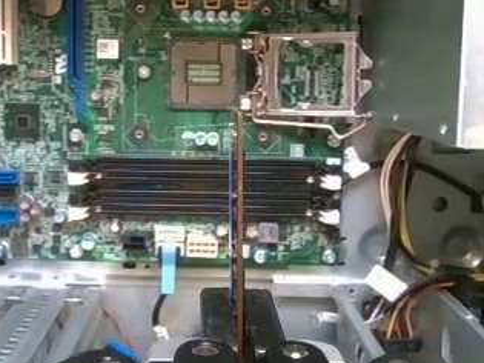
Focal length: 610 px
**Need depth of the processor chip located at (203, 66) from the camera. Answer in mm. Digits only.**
365

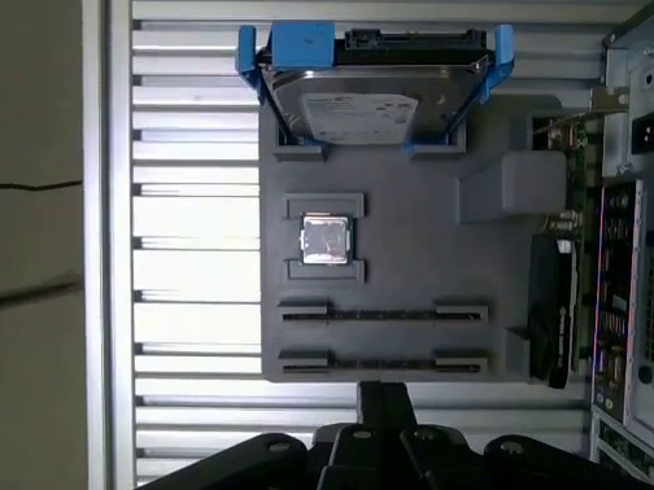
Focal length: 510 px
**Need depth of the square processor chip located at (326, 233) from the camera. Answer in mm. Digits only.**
356

